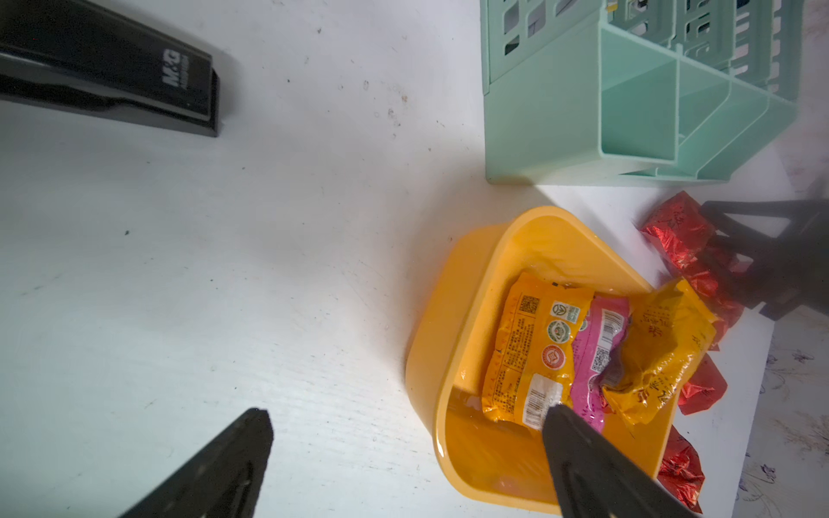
Query: lateral offset of the red sachet at (704, 391) from the gripper fingers?
A) 14 in to the left
B) 14 in to the right
Result: B
Query: After going 4 in forward, am I still short of the red sachet at (704, 391)?
A) No
B) Yes
Result: B
